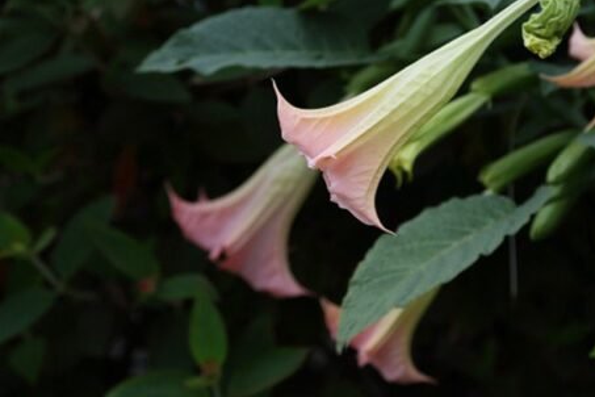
In camera coordinates, point (83, 28) has a depth of 191 cm.
From the viewpoint of this photo, the out-of-focus leaf at pixel (263, 42) is 157 cm away.
Between the long flower tube at pixel (385, 115) and the pink flower at bottom at pixel (252, 222), the lens is nearest to the long flower tube.
From point (453, 242) to the long flower tube at pixel (385, 115) it is 24 cm.
Relative to the camera, point (53, 201) sits at a depth of 200 cm.
